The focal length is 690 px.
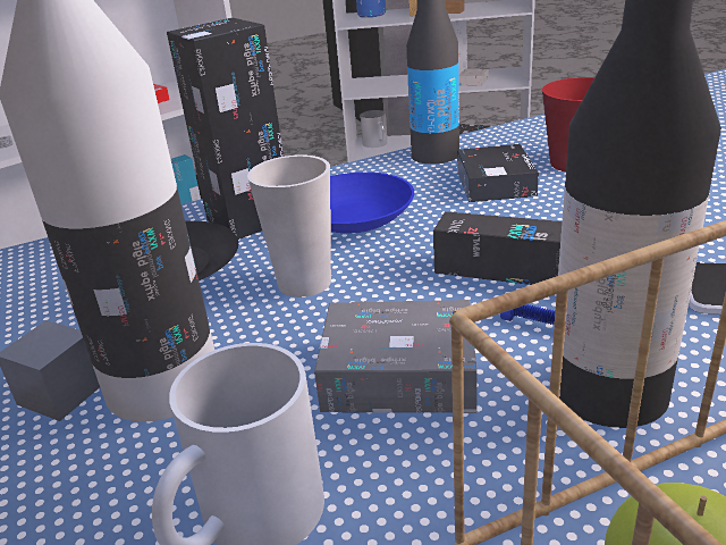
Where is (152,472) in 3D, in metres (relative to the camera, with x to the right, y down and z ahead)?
(-0.137, 0.130, 0.441)

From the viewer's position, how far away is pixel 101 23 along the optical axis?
38.2cm

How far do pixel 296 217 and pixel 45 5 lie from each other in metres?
0.252

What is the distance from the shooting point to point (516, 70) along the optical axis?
220.5 cm

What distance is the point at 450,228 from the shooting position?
1.986 feet

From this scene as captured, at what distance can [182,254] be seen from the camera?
0.453 m

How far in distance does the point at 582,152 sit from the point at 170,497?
0.278 meters

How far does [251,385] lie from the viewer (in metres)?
0.409

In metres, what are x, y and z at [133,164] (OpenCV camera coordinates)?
(-0.136, -0.064, 0.401)

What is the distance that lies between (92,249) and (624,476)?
0.324 meters

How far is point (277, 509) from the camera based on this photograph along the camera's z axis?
367mm

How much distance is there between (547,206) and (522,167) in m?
0.052

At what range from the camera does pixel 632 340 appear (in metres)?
0.413

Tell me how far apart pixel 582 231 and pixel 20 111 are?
1.056 feet

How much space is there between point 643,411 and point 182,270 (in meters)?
0.310

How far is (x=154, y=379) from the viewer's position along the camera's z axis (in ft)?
1.533

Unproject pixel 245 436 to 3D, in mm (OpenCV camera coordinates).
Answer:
(-58, 81, 336)

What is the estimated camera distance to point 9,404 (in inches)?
20.14
